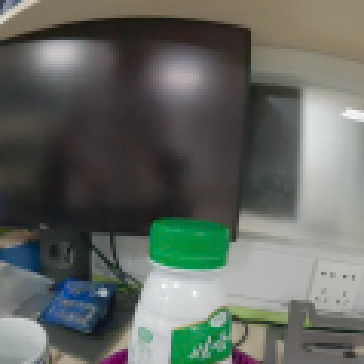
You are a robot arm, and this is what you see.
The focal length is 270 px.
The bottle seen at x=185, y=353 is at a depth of 0.084 meters.
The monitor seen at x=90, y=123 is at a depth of 0.351 meters.
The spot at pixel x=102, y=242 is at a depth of 0.462 meters.
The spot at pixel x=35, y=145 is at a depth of 0.350 meters.
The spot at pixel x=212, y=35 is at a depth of 0.345 meters.
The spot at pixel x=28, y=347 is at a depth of 0.191 meters.
